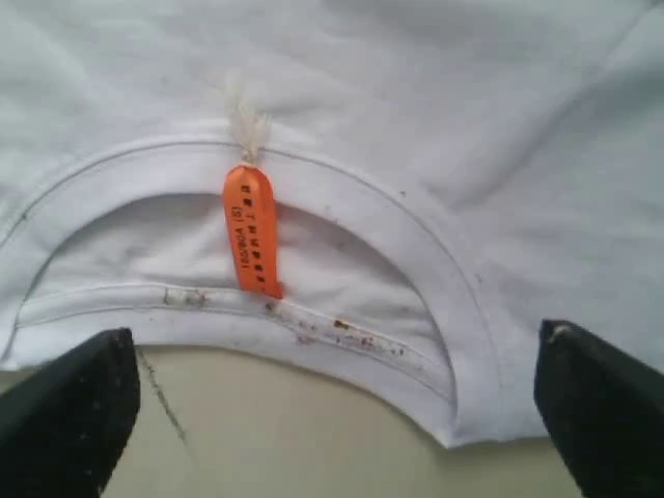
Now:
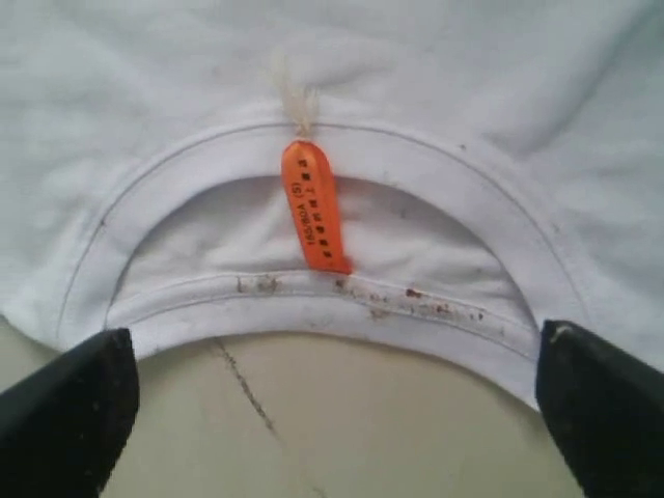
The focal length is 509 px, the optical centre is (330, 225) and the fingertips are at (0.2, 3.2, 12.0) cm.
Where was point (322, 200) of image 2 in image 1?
[261, 226]
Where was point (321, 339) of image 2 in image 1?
[241, 357]
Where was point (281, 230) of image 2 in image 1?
[216, 249]
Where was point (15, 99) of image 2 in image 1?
out of view
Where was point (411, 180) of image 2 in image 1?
[351, 217]
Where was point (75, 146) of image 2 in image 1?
[1, 134]
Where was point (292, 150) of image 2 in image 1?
[236, 174]
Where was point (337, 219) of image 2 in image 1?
[274, 244]
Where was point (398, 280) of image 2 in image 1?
[327, 310]
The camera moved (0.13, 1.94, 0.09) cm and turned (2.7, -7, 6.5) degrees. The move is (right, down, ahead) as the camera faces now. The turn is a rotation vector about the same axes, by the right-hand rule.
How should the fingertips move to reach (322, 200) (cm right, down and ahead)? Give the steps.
Match in image 1: (261, 226)
Lens distortion: small
With the camera's turn undone = (261, 226) rotated by (-2.7, 7, -6.5) degrees = (325, 254)
Disparity in y = 254 - 200 = 54 px
Pixels from centre = 254 - 225 = 29 px
Depth = (focal length * move down - pixels from centre * move ahead) / disparity = (509 * 1.94 - 29 * 0.09) / 54 = (987.46 - 2.61) / 54 = 984.85 / 54 = 18.2 cm
Right of the camera = (x - centre x) * depth / focal length = (322 - 330) * 18.2 / 509 = -0.3 cm
Down from the camera = (y - centre y) * depth / focal length = (200 - 225) * 18.2 / 509 = -0.9 cm
From the fingertips = (right, down, depth) - fingertips = (-0.3, -0.9, 18.2) - (0.2, 3.2, 12.0) = (-0.5, -4.1, 6.2) cm
Would closing now pinch that exact spot? no
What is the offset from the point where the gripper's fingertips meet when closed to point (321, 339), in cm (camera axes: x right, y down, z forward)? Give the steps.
Match in image 1: (241, 357)
Lens distortion: small
With the camera's turn undone = (241, 357) rotated by (-2.7, 7, -6.5) degrees = (320, 387)
Disparity in y = 387 - 339 = 48 px
Pixels from centre = 387 - 225 = 162 px
Depth = (focal length * move down - pixels from centre * move ahead) / disparity = (509 * 1.94 - 162 * 0.09) / 48 = (987.46 - 14.58) / 48 = 972.88 / 48 = 20.3 cm
Right of the camera = (x - centre x) * depth / focal length = (321 - 330) * 20.3 / 509 = -0.4 cm
Down from the camera = (y - centre y) * depth / focal length = (339 - 225) * 20.3 / 509 = 4.5 cm
From the fingertips = (right, down, depth) - fingertips = (-0.4, 4.5, 20.3) - (0.2, 3.2, 12.0) = (-0.6, 1.3, 8.3) cm
Would closing now pinch that exact spot? no
